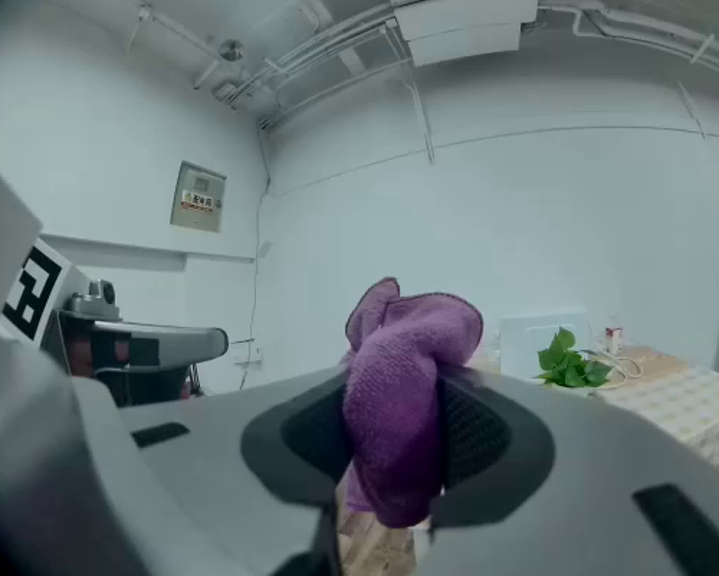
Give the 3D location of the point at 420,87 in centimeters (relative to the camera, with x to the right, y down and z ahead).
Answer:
(45.8, -170.5, 134.1)

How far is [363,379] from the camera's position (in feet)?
0.266

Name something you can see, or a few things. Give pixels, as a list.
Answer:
- cloth (403, 329)

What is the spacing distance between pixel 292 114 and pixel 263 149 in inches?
19.62

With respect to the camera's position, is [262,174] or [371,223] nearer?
[371,223]

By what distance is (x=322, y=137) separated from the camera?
1.820 meters

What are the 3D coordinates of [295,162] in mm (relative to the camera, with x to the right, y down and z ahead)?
(-693, -1256, 1997)

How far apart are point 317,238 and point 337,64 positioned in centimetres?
174.2

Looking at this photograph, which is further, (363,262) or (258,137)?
(258,137)

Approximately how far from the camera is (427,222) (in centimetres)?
139.0

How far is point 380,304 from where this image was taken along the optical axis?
0.133 metres

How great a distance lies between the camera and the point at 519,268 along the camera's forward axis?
111.1 cm

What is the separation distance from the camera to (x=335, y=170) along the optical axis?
1758 mm

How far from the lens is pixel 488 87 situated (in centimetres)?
107.0

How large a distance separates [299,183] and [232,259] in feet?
3.171

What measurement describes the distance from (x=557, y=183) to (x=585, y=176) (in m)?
0.229

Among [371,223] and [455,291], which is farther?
[371,223]

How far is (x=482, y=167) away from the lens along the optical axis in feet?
3.859
